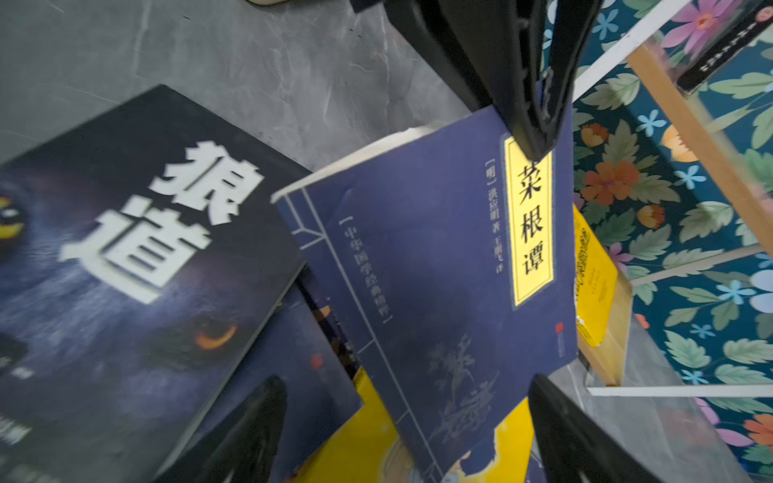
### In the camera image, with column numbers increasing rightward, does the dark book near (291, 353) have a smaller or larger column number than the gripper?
smaller

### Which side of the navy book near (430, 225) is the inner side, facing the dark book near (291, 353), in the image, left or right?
left

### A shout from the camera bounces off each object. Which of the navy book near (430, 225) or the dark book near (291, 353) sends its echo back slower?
the dark book

